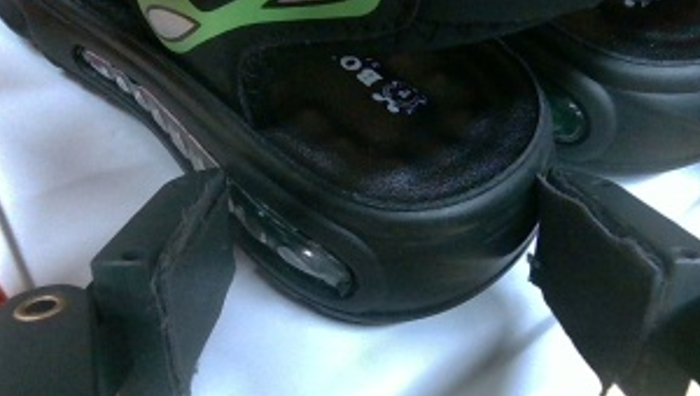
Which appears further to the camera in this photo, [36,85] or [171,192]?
[36,85]

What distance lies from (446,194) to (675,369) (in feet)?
0.137

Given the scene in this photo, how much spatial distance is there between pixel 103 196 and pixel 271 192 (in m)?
0.057

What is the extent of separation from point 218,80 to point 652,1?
0.100 meters

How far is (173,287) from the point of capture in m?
0.068

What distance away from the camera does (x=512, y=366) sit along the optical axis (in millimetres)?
106

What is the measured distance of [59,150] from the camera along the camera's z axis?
130mm

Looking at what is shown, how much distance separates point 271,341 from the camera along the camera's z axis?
102 mm

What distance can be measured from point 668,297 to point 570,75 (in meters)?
0.063

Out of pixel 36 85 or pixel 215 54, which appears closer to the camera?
pixel 215 54

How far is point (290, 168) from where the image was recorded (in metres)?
0.088

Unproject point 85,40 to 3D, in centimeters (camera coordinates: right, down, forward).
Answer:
(-6.3, -3.7, 12.0)

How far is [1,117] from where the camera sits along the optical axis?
0.442ft

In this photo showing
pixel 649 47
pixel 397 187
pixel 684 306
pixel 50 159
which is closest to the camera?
pixel 684 306

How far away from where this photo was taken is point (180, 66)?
0.103m

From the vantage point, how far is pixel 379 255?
8.7cm

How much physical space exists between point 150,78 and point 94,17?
0.022 metres

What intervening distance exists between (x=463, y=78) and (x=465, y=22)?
0.109 ft

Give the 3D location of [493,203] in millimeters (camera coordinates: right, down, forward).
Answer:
(25, 1, 88)

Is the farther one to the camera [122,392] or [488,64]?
[488,64]

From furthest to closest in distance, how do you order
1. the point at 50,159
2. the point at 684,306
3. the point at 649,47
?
the point at 50,159 → the point at 649,47 → the point at 684,306

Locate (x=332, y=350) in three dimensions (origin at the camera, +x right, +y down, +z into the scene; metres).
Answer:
(-0.004, 0.031, 0.102)

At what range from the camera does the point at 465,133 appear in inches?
3.74
